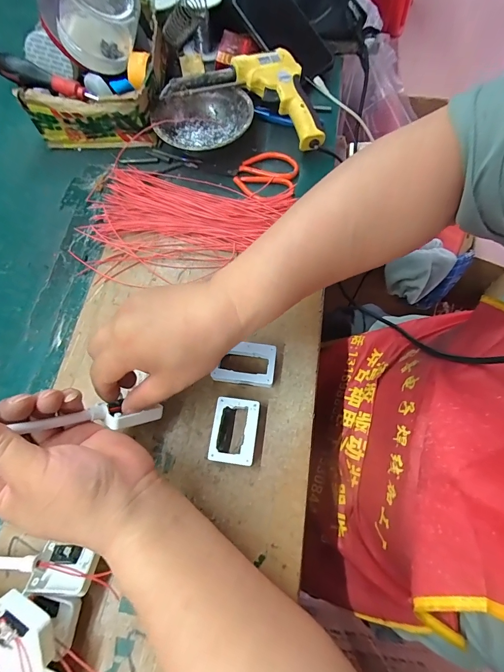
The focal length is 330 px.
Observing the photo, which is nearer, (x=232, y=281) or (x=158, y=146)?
(x=232, y=281)

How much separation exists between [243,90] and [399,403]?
1.421ft

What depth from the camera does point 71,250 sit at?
39.0 centimetres

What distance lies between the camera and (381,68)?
20.37 inches

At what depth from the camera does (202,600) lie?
0.650 feet

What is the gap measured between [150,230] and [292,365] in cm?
23.2

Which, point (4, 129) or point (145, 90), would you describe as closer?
point (145, 90)

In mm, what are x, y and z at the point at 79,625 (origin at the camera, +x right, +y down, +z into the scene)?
(-134, 224, 253)

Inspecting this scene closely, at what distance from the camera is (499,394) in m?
0.26

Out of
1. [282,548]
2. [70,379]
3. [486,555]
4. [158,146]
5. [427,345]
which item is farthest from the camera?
[158,146]

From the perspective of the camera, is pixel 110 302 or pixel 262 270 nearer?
pixel 262 270

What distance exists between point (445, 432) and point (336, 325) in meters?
0.25

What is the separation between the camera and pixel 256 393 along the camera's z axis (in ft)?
1.06

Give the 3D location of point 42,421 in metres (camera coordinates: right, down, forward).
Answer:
(-0.152, 0.062, 0.237)

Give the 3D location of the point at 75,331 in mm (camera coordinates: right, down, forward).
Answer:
(-189, -5, 350)

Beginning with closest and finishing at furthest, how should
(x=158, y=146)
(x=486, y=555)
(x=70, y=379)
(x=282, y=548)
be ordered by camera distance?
(x=486, y=555)
(x=282, y=548)
(x=70, y=379)
(x=158, y=146)

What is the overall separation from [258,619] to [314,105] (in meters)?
0.56

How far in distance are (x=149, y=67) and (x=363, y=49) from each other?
1.075ft

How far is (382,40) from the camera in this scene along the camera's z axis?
1.627 ft

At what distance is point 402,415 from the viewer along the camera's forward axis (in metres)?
0.32

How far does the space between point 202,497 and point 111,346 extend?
0.16 metres

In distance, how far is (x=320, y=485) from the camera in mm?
387

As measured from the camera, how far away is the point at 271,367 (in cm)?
31.8
